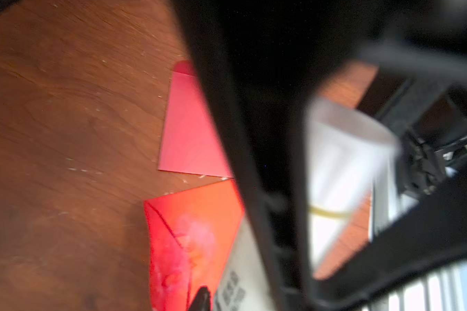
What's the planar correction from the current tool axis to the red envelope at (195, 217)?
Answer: Left by 4.3cm / down by 4.0cm
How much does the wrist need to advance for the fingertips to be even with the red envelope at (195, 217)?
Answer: Approximately 9.0cm
